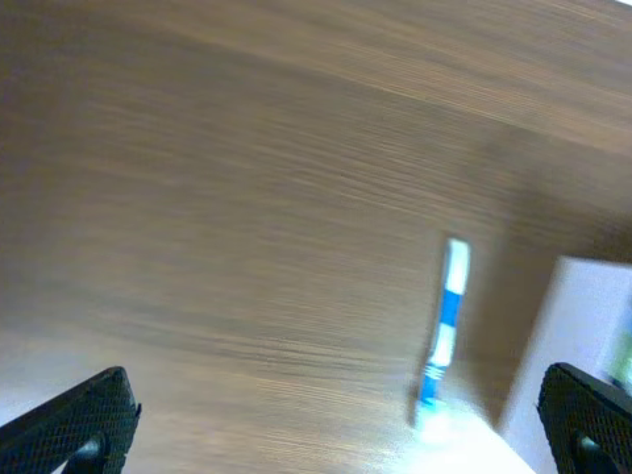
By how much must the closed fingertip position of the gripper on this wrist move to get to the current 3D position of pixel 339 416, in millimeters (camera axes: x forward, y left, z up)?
(301, -17, -133)

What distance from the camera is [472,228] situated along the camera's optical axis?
1.314ft

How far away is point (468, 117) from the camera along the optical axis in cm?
39.7

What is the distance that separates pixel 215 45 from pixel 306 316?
25.2 cm

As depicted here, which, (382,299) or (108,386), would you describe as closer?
(108,386)

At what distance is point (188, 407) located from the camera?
0.385 m

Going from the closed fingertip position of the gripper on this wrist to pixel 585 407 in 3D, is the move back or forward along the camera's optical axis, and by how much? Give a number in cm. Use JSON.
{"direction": "back", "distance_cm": 1.9}

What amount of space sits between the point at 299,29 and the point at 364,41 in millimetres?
59

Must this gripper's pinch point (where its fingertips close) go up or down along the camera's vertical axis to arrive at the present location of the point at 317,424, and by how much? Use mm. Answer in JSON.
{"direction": "down", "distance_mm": 140}

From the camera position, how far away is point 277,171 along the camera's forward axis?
0.384 m

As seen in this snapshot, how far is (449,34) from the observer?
39.4 centimetres

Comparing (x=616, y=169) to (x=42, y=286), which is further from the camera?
(x=616, y=169)

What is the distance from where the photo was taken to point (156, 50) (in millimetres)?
373

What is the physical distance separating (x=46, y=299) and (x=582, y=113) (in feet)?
1.716

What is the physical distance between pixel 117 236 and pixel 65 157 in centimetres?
7.8

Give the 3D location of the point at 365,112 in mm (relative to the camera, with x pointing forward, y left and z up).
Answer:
(389, -46, 114)

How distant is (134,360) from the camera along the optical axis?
37.9 centimetres

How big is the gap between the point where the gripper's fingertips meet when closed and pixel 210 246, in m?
0.303

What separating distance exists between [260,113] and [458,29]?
20.4 cm

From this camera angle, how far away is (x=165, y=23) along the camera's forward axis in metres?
0.373

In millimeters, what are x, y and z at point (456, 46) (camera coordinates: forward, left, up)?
(394, -133, 180)

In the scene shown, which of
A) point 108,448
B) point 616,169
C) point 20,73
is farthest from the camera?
point 616,169

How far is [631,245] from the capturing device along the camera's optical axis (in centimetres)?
41.5

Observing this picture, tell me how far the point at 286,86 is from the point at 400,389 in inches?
11.76

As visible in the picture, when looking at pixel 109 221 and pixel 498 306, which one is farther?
pixel 498 306

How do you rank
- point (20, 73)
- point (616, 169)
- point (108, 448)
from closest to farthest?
point (108, 448) < point (20, 73) < point (616, 169)

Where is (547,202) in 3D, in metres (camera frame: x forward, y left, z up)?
(0.406, -0.228, 0.034)
